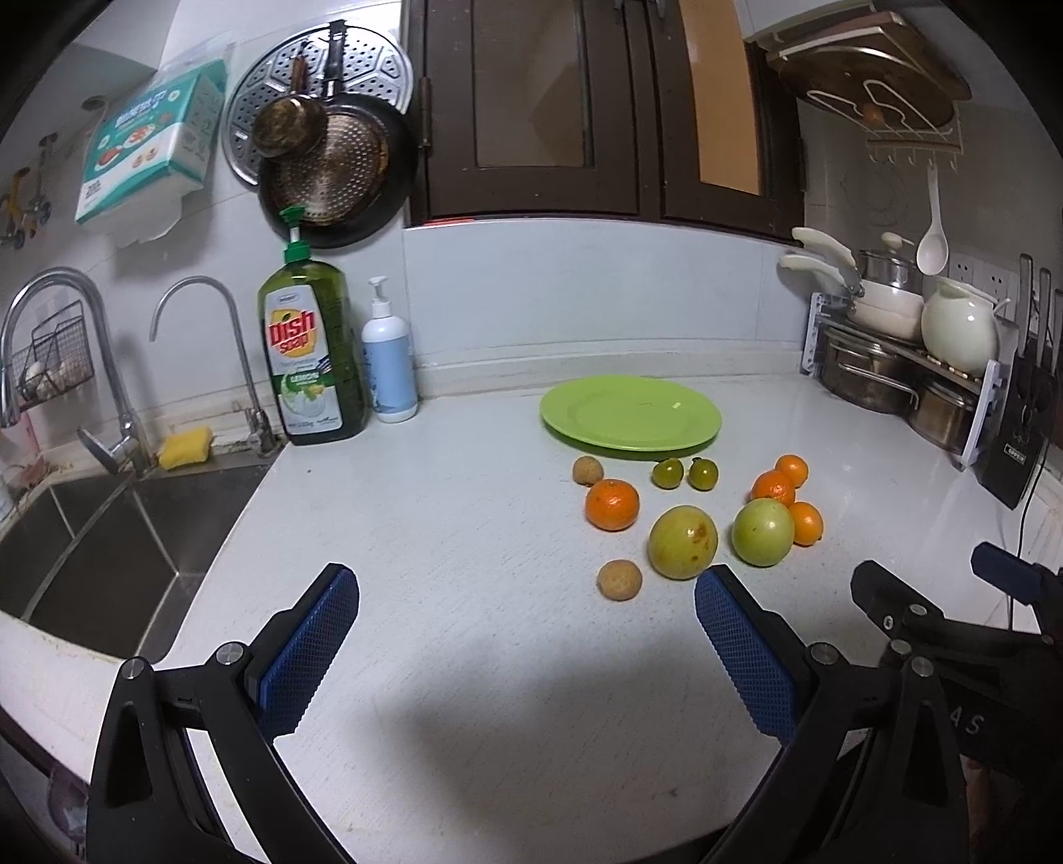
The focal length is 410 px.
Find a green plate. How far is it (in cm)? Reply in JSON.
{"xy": [618, 412], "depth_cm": 50.3}
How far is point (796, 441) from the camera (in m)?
0.431
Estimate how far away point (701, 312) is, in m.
0.609
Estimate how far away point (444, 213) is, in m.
0.534
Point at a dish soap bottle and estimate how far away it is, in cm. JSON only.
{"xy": [307, 337], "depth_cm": 40.4}
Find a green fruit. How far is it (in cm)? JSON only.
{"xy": [762, 532], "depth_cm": 24.9}
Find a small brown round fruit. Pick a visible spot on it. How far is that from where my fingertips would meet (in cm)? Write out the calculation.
Where the fingertips would meet: at (526, 558), depth: about 13.1 cm
Small brown round fruit: at (618, 577), depth: about 24.4 cm
Ahead = object depth - fingertip depth = 24.4 - 13.1 = 11.3 cm
Right of the fingertips: about 5.7 cm
Down from the fingertips: about 4.4 cm
Straight-line distance = sqrt(ahead^2 + right^2 + down^2) = sqrt(11.3^2 + 5.7^2 + 4.4^2) = 13.4 cm
